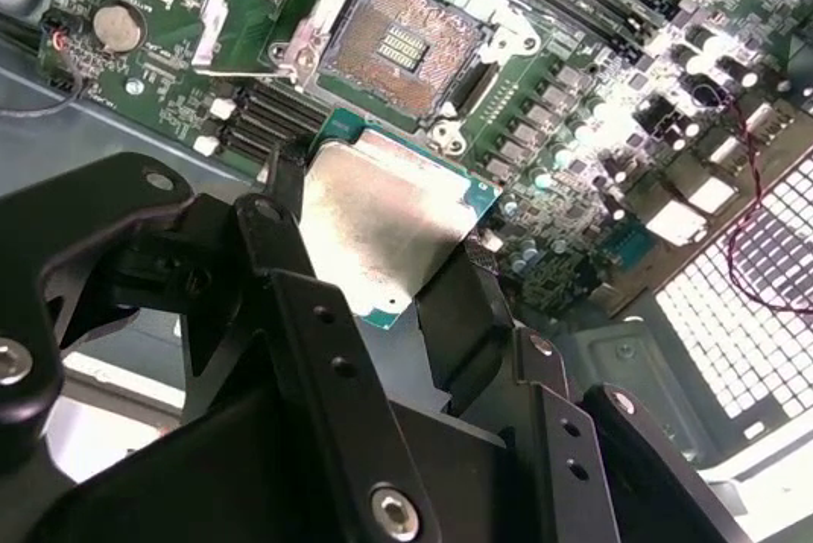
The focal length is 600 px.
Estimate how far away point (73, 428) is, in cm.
39.6
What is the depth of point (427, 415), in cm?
9.3
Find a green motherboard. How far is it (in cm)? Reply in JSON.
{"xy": [569, 44], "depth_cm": 26.1}
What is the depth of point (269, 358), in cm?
8.8
